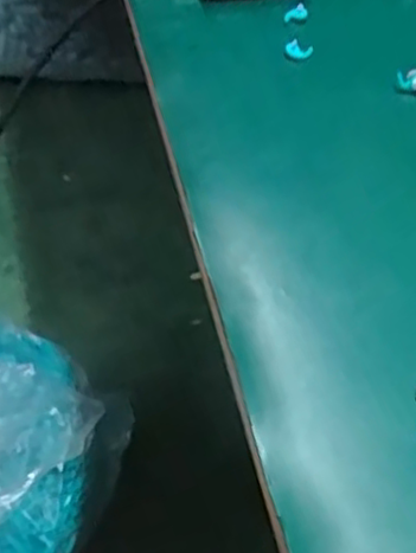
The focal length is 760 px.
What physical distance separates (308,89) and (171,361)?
2.513ft

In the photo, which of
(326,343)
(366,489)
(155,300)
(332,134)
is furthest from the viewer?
(155,300)

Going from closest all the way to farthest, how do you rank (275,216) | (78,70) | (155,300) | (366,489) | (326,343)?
(366,489) → (326,343) → (275,216) → (155,300) → (78,70)

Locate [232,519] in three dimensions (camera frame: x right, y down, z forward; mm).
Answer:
(34, 336, 1023)

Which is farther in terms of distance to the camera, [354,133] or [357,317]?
[354,133]

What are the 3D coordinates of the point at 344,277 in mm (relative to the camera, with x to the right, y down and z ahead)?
(77, 1, 429)

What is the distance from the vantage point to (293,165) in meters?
0.486

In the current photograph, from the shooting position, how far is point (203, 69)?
52.6 cm

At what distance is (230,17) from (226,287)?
239mm

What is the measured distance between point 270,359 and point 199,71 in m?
0.223

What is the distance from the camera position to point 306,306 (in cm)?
41.5

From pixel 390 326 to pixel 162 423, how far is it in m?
0.798

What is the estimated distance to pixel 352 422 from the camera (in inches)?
14.66

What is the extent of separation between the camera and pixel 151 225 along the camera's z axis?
4.856 ft

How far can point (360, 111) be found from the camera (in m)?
0.519

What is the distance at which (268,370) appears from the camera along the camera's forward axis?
0.388 metres

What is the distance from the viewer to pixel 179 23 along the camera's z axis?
557mm

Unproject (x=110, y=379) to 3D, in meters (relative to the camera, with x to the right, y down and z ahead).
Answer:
(-0.154, 0.165, 1.216)

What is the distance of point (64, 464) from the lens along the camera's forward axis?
2.895ft

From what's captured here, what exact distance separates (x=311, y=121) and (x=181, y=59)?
3.75 inches

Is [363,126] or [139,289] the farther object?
[139,289]

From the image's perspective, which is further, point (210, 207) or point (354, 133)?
point (354, 133)

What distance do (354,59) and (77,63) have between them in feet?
3.807
